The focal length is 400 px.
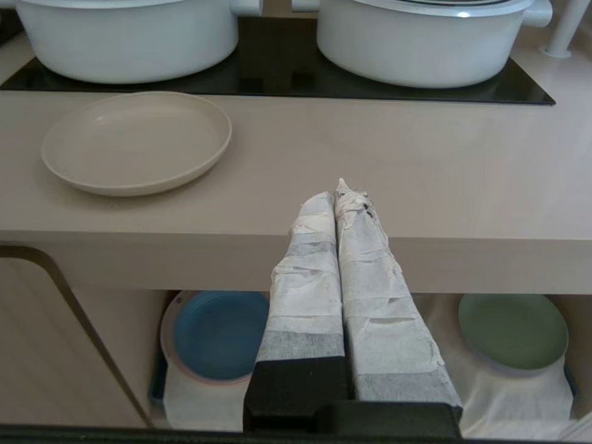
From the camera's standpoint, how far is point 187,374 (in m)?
0.67

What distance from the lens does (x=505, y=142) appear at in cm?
47.3

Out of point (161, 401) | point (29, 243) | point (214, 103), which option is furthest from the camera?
point (161, 401)

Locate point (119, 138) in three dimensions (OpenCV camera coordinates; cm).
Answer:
(-20.2, -9.6, 45.7)

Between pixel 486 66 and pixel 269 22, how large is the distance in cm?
40.3

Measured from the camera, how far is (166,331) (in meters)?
0.72

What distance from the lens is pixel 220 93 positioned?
21.26 inches

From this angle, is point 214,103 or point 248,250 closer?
point 248,250

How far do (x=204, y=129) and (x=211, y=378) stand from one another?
420 millimetres

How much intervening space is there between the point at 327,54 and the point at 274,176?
294mm

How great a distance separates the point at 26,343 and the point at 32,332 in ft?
0.10

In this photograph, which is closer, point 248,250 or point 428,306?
point 248,250

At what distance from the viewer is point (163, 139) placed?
0.46 metres

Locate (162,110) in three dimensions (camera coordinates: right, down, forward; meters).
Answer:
(-0.168, -0.140, 0.501)

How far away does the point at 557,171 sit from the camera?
1.417ft

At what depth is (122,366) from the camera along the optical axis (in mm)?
568

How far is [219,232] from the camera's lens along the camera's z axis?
354mm
